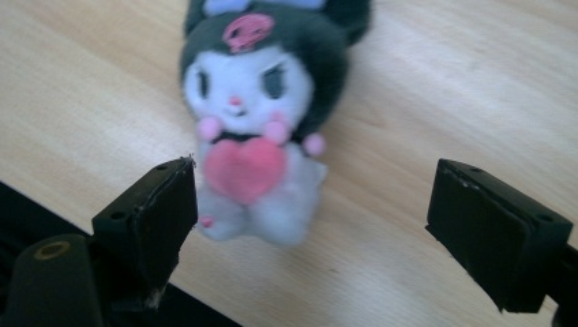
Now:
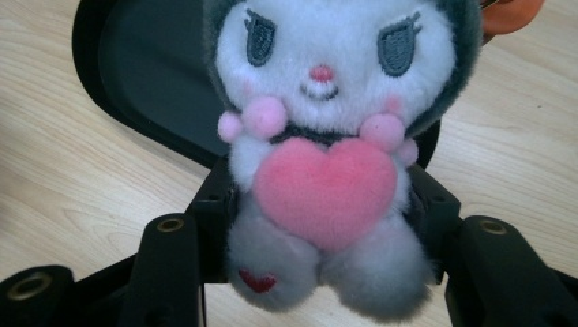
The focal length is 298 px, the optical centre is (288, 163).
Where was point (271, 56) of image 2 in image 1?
moved
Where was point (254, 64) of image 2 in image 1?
moved
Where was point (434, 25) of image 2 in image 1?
moved
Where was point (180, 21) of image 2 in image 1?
out of view
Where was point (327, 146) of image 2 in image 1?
moved
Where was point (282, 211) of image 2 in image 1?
moved
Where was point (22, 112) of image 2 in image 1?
out of view
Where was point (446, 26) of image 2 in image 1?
moved
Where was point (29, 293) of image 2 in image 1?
on the gripper
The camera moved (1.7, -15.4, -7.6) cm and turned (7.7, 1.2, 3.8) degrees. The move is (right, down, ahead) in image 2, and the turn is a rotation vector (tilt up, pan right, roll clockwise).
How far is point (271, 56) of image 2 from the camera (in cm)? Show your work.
In image 1: it moved, so can't triangulate
Depth ≈ 6.6 cm
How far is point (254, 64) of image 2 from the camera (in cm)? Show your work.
In image 1: it moved, so can't triangulate
Depth ≈ 6.8 cm
